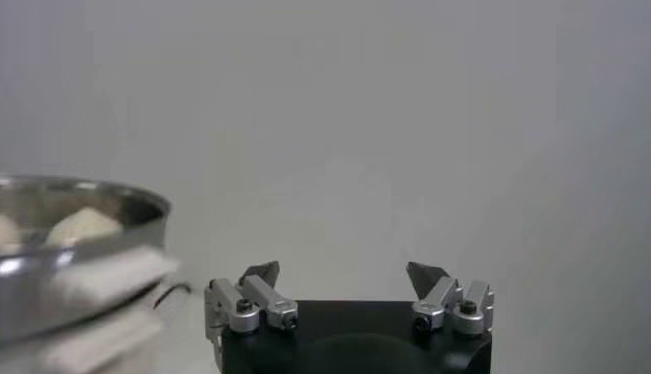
Relative to the camera, the surface at 90,344 sits at a depth of 26.6 cm.
Of the two, the surface at 289,233 and the surface at 452,342, the one nearest the camera is the surface at 452,342.
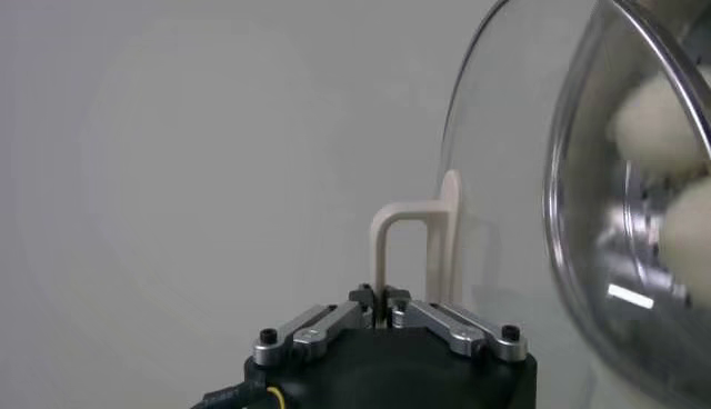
Relative to the camera, the surface at 346,187 sits at a depth of 51.6 cm.
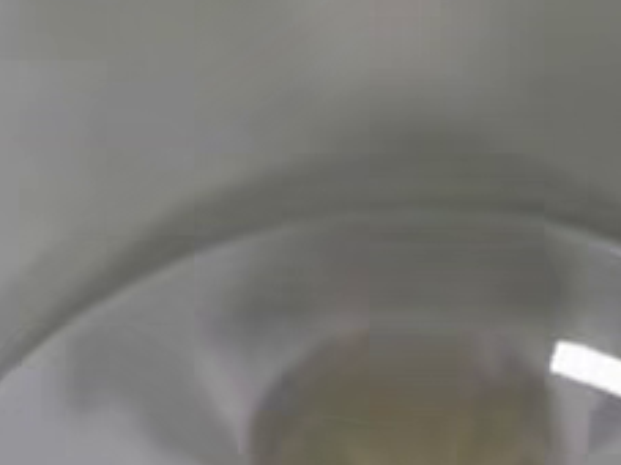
Relative to the camera, the surface at 575,214 sits at a depth of 25.8 cm.
